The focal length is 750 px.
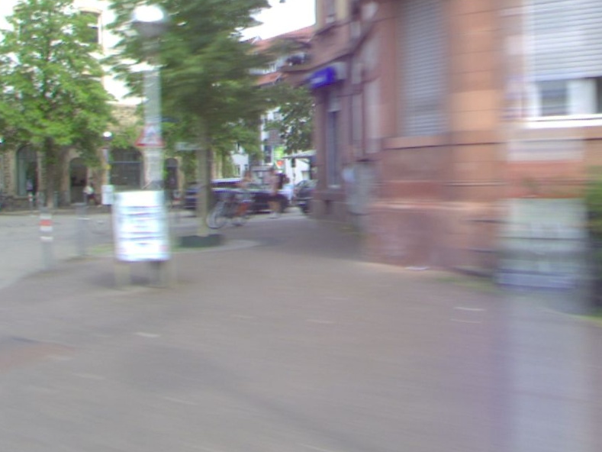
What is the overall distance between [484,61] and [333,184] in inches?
539

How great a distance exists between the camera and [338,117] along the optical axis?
22.8 metres

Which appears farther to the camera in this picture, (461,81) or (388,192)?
(388,192)

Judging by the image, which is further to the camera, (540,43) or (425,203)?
(425,203)

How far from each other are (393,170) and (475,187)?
68.2 inches

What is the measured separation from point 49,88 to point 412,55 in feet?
102

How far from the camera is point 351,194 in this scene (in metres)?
17.8

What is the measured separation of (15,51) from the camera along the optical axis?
45.6 meters

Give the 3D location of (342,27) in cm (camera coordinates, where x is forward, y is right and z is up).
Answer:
(2092, 121, 536)

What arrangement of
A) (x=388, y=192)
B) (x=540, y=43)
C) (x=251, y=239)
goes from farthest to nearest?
(x=251, y=239)
(x=388, y=192)
(x=540, y=43)

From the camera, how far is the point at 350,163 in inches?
693

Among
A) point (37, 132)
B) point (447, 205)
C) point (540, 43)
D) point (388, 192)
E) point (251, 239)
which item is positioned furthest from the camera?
point (37, 132)

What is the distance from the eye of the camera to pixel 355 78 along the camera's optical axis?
20.4 metres

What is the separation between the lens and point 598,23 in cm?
839

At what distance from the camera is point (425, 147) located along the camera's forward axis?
10.0 metres

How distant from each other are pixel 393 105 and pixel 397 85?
273mm

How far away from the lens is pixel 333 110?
22439 millimetres

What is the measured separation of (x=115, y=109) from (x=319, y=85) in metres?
27.8

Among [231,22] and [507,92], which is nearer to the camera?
[507,92]

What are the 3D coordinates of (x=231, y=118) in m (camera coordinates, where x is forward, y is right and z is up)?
(15.16, -1.33, 2.06)

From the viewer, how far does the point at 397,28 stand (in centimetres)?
1062

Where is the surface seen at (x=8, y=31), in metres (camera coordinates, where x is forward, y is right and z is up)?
(39.13, -14.20, 9.28)

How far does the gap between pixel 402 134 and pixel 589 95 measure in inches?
113
